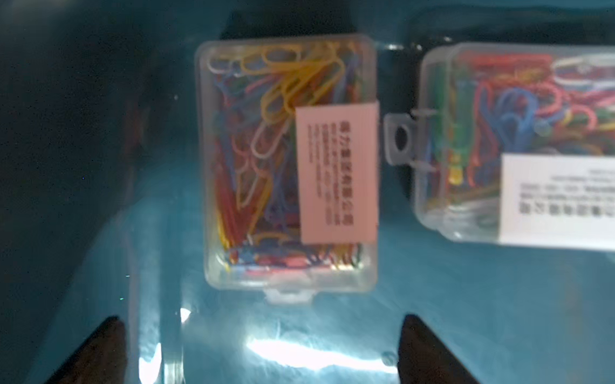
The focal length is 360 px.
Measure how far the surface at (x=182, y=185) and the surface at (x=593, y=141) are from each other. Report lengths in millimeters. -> It comes to 119 millimeters.
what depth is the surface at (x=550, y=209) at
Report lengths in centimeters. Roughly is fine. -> That's 10 centimeters.
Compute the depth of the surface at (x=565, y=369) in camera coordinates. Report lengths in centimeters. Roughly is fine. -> 15 centimeters.
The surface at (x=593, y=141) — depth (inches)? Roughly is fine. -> Looks like 4 inches.
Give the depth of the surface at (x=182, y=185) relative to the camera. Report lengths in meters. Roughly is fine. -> About 0.12 meters from the camera.
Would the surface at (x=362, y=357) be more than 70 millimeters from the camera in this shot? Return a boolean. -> true
